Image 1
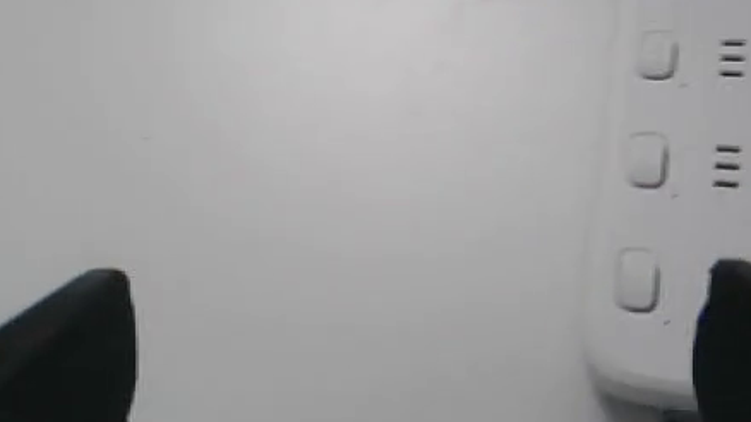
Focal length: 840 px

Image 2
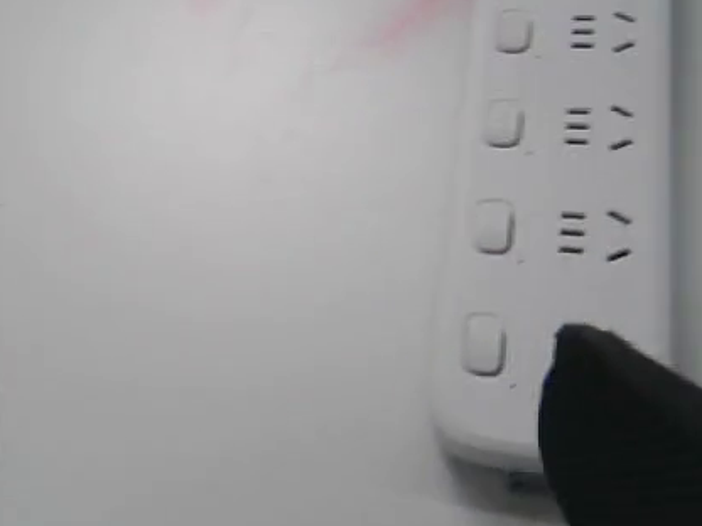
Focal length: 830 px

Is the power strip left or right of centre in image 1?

right

